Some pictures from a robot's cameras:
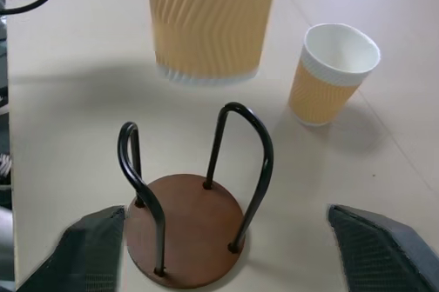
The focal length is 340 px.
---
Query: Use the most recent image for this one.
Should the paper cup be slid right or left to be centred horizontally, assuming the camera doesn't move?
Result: Left.
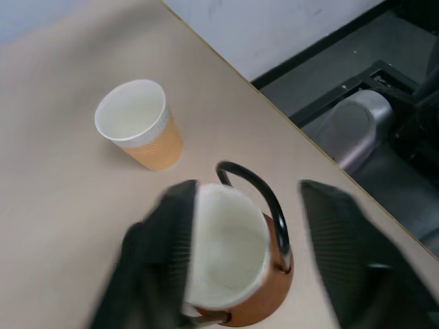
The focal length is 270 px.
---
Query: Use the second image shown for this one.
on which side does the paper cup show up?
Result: Left.
